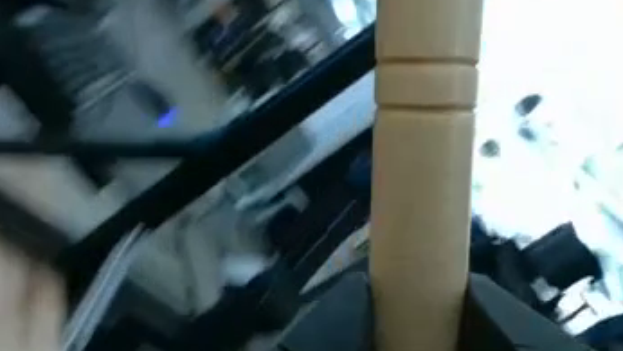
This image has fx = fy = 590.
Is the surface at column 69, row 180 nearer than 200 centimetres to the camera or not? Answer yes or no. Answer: Yes.
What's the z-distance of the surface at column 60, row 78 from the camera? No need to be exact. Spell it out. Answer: Eighty-five centimetres.
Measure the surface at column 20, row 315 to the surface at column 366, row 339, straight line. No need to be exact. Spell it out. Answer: Sixty-two centimetres.
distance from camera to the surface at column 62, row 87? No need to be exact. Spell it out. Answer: Eighty-five centimetres.
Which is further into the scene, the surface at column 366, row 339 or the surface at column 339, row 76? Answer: The surface at column 339, row 76.
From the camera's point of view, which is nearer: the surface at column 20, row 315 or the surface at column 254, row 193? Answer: The surface at column 20, row 315.
